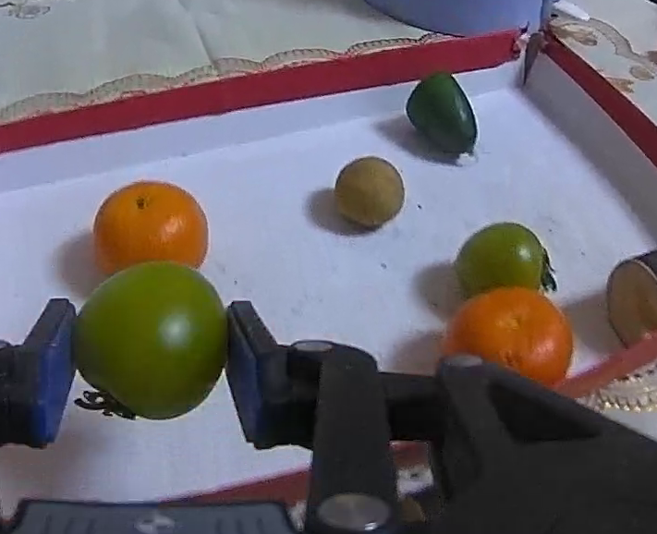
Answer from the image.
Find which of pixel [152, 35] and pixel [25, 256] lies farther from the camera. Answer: Pixel [152, 35] is the farther one.
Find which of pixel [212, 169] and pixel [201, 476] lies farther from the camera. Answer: Pixel [212, 169] is the farther one.
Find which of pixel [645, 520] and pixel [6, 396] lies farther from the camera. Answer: Pixel [6, 396] is the farther one.
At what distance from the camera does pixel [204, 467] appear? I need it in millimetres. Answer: I'd say 214 mm.
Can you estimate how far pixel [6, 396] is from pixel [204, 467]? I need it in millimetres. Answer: It's about 129 mm.
